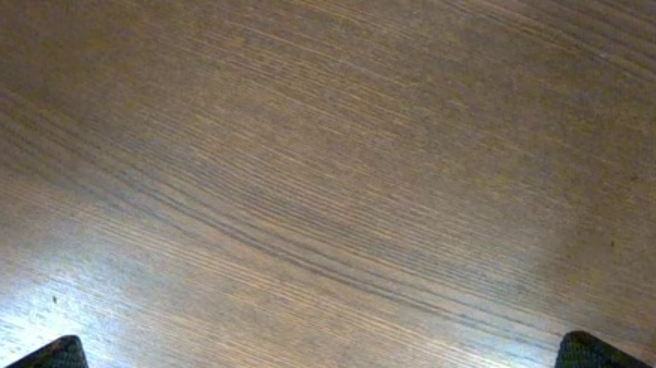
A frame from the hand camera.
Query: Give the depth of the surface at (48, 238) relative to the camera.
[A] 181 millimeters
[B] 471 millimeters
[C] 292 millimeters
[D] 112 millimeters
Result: C
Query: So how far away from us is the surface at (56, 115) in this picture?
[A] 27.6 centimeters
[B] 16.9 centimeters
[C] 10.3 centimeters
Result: A
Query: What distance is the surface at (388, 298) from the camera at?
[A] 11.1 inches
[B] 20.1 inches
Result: A
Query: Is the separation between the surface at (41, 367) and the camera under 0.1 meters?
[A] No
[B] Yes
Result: B
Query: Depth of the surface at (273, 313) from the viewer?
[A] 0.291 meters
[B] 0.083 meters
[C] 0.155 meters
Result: A
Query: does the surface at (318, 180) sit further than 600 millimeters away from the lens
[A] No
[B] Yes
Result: A
